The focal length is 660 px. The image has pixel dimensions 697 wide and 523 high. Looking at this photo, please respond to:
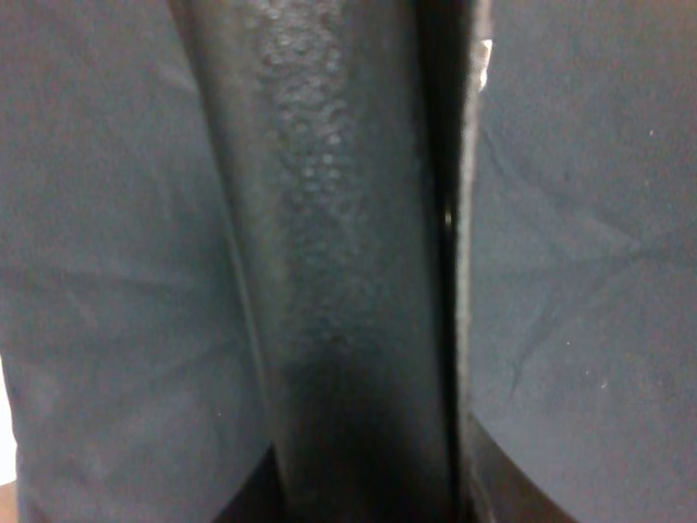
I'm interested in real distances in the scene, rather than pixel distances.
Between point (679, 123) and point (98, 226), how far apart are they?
0.274 m

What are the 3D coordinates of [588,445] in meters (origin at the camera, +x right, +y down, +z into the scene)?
(0.122, 0.094, 0.345)

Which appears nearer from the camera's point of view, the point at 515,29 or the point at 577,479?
the point at 515,29

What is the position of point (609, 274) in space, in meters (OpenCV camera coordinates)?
(0.127, 0.006, 0.327)

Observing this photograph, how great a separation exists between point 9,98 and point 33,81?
0.013 meters

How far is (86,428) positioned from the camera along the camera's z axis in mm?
323

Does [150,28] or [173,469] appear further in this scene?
[173,469]

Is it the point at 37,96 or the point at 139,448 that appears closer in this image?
the point at 37,96

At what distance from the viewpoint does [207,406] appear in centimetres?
32.5

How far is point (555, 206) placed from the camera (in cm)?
31.9

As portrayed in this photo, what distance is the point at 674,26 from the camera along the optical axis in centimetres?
30.8

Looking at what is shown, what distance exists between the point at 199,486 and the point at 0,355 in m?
0.114

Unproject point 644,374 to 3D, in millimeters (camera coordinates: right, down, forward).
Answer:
(148, 57, 339)

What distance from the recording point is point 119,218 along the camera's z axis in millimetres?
305

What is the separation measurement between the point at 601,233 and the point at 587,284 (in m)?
0.026

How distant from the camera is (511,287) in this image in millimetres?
325

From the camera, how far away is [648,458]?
349 mm

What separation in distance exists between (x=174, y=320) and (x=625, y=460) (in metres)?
0.240

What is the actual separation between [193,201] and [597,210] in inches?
7.53

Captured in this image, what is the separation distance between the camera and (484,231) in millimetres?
318

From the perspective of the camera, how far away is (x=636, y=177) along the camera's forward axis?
0.319 m
